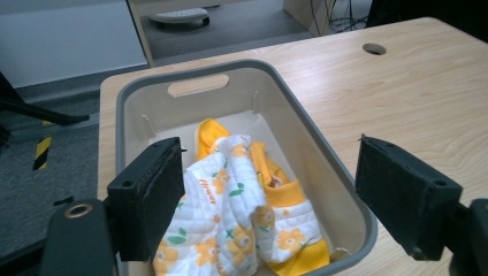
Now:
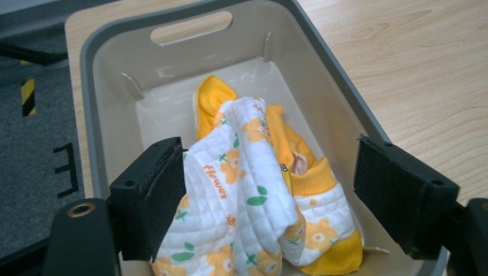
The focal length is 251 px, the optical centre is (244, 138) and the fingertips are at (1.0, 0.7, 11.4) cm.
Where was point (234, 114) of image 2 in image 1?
[225, 144]
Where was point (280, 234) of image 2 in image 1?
[251, 211]
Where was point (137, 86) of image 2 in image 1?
[152, 126]
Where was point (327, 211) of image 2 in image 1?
[298, 221]
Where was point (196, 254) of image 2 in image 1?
[187, 241]
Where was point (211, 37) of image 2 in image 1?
[212, 93]
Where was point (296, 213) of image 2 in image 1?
[264, 200]
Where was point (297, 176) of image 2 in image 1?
[272, 189]
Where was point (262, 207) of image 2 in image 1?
[240, 196]
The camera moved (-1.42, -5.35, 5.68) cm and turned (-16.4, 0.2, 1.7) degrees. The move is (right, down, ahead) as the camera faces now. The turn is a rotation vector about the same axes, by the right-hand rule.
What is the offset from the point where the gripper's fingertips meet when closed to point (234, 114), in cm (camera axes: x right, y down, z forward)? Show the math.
Match in image 1: (225, 144)
Lens distortion: small
Without the rotation = (225, 144) rotated by (16.4, -0.2, -1.7) degrees = (223, 71)
Shift in y = 71 - 114 = -43 px
Pixels from centre = 71 - 138 = -67 px
Depth = (focal length · move down - pixels from centre · move ahead) / shift = (251 · (-5.35) - (-67) · 5.68) / (-43) = (-1342.85 - (-380.56)) / (-43) = -962.29 / (-43) = 22.4 cm
Right of the camera = (x - centre x) · depth / focal length = (234 - 244) · 22.4 / 251 = -0.9 cm
Down from the camera = (y - centre y) · depth / focal length = (114 - 138) · 22.4 / 251 = -2.1 cm
Offset = (right, down, depth) - fingertips = (-0.9, -2.1, 22.4) - (1.0, 0.7, 11.4) = (-1.9, -2.8, 11.0) cm
Is that point where the fingertips would close? no
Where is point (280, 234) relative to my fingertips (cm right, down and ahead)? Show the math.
Match in image 1: (251, 211)
Lens distortion: small
Without the rotation = (251, 211) rotated by (16.4, -0.2, -1.7) degrees = (251, 137)
Shift in y = 137 - 234 = -97 px
Pixels from centre = 137 - 138 = -1 px
Depth = (focal length · move down - pixels from centre · move ahead) / shift = (251 · (-5.35) - (-1) · 5.68) / (-97) = (-1342.85 - (-5.68)) / (-97) = -1337.17 / (-97) = 13.8 cm
Right of the camera = (x - centre x) · depth / focal length = (280 - 244) · 13.8 / 251 = 2.0 cm
Down from the camera = (y - centre y) · depth / focal length = (234 - 138) · 13.8 / 251 = 5.3 cm
Offset = (right, down, depth) - fingertips = (2.0, 5.3, 13.8) - (1.0, 0.7, 11.4) = (1.0, 4.6, 2.4) cm
Is that point where the fingertips would close? no
